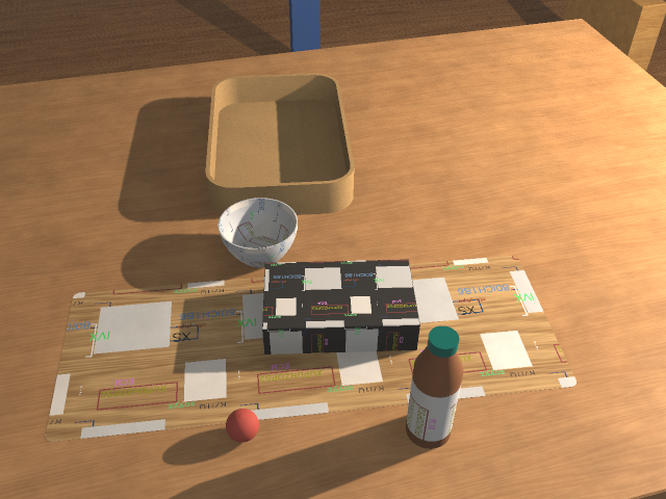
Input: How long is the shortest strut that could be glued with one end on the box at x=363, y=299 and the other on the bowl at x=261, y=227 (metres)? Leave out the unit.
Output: 0.02
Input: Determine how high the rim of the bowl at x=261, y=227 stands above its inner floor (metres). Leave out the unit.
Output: 0.05
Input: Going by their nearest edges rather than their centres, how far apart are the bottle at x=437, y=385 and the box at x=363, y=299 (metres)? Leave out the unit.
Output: 0.09
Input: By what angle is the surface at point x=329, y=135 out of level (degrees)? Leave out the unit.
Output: 0
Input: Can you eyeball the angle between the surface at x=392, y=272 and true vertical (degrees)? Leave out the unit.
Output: 90
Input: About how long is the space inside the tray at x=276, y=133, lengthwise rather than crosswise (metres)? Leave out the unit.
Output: 0.32
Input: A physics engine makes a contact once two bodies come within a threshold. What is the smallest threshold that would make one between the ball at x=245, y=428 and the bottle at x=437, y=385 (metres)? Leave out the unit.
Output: 0.16
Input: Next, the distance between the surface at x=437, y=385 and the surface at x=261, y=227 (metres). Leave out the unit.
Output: 0.42
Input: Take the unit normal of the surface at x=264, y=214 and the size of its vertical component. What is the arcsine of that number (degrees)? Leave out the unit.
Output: 21
